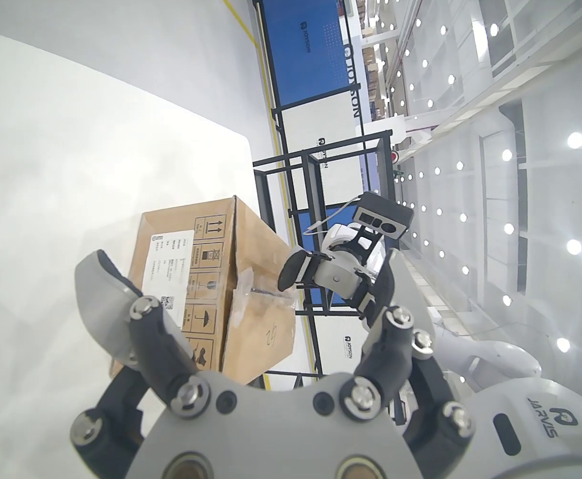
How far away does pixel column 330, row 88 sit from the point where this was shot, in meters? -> Its depth is about 2.839 meters.
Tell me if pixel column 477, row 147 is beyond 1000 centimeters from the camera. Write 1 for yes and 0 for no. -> 0
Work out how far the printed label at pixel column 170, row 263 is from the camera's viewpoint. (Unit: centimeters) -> Maybe 28.0 centimeters.
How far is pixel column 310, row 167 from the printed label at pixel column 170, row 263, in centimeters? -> 90.6 centimeters or so.
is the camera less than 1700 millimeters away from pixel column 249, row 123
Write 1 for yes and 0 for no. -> 0
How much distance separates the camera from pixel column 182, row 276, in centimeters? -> Depth: 26.7 centimeters.
